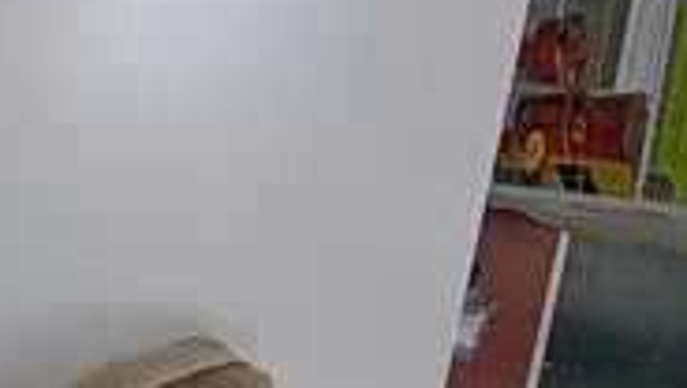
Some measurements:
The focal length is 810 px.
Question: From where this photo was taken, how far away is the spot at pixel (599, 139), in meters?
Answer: 1.536 m

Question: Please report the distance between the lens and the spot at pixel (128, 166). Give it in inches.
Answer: 11.3 in

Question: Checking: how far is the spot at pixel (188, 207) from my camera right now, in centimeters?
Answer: 31.6 cm

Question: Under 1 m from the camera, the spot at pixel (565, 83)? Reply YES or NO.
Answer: NO

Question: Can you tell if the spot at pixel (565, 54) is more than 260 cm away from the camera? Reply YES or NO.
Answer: NO

